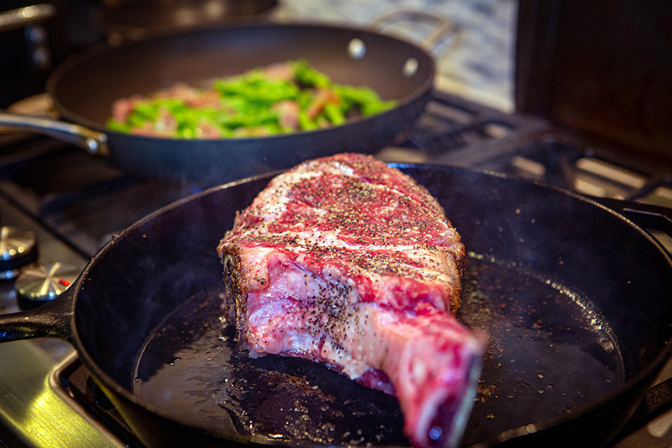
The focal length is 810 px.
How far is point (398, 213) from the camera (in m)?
0.481
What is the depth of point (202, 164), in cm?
56.9
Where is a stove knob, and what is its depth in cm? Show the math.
Location: (43, 283)
Edges: (16, 295), (76, 269)
Size in pixels = √((76 − 16)² + (295 − 269)²) = 65 px
True size ≈ 4.1 cm
Depth = focal length × true size ÷ size in pixels = 810 × 4.1 ÷ 65 = 51.1 cm
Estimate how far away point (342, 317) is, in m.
0.446
